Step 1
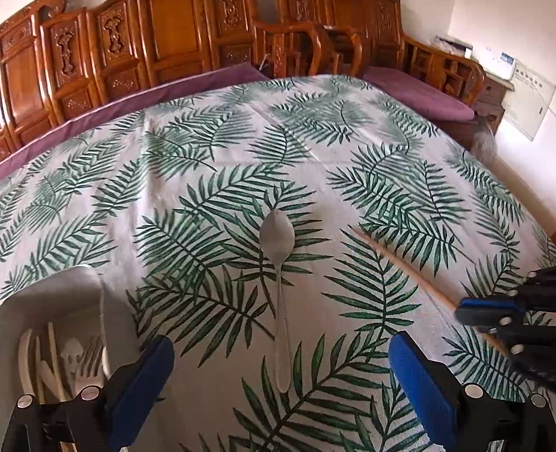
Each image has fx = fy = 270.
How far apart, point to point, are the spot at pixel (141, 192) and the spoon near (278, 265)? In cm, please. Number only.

18.2

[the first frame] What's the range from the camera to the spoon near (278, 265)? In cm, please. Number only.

21.2

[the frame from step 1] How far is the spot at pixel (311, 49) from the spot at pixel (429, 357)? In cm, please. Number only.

81.1

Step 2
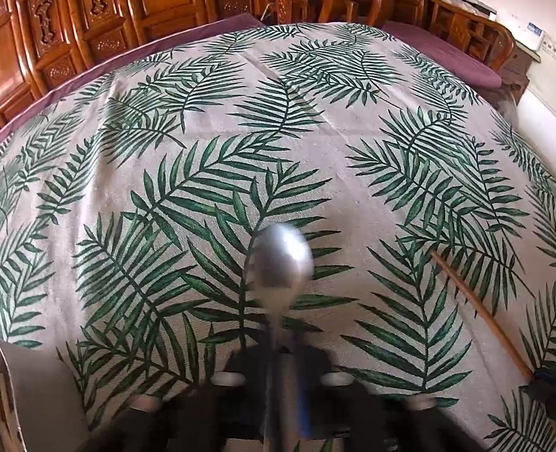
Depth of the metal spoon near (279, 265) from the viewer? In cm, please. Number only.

14.0

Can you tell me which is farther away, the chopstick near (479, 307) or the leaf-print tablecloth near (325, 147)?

leaf-print tablecloth

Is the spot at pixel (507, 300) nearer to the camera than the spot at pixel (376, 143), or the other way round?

spot at pixel (507, 300)

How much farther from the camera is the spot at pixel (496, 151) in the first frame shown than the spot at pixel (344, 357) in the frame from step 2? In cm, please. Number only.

114.1

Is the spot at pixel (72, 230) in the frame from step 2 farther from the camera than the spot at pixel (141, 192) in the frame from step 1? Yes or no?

No.

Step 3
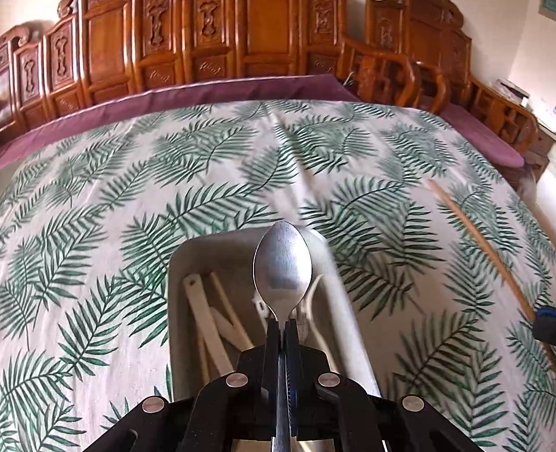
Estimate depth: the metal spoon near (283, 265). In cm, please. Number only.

13.6

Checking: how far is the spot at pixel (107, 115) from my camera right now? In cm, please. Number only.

79.6

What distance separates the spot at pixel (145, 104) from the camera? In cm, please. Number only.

82.9

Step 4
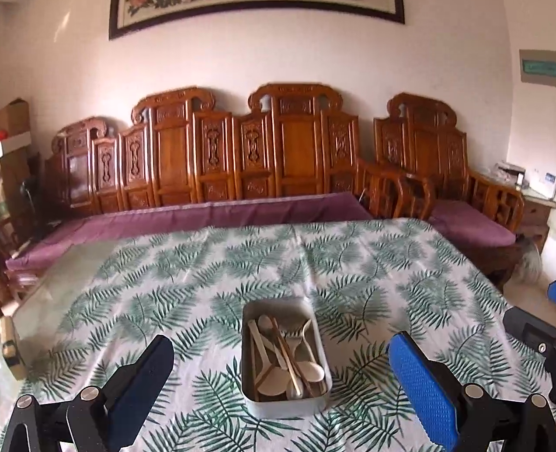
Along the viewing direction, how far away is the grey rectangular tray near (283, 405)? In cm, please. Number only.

28.4

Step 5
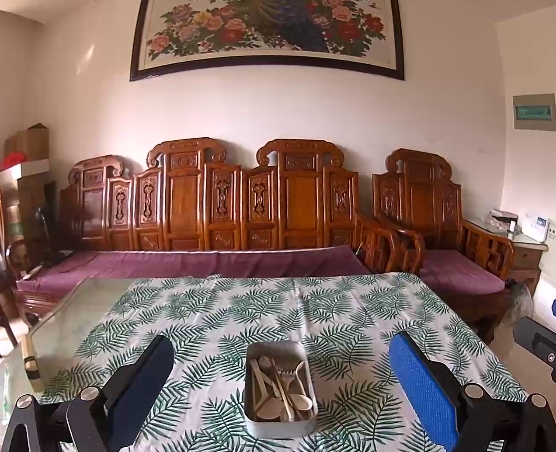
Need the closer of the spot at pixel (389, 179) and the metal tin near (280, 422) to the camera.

metal tin near (280, 422)

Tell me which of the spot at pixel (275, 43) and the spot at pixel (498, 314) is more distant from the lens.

spot at pixel (275, 43)

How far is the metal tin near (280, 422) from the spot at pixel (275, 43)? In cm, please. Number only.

181.9

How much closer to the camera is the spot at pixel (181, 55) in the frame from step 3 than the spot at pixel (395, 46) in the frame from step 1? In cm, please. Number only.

20.6

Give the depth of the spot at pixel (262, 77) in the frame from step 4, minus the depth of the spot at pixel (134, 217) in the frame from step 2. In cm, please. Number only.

119.1

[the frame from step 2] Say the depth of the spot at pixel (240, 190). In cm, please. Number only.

17.2

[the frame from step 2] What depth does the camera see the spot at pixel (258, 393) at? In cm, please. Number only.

7.2

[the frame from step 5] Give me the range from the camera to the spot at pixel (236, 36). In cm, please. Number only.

139.5

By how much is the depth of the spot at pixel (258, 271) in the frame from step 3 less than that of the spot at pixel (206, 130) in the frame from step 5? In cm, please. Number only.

142.1

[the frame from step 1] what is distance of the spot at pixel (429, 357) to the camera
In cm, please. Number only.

15.8

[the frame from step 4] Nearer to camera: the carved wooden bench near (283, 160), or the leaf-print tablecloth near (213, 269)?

leaf-print tablecloth

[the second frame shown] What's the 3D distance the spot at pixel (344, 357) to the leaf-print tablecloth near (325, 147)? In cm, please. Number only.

14.6

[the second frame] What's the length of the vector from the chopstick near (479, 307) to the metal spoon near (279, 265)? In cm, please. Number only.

12.8

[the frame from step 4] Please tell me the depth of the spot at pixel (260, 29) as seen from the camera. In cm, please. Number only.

124.3

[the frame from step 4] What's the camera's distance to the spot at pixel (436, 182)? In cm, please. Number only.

148.3

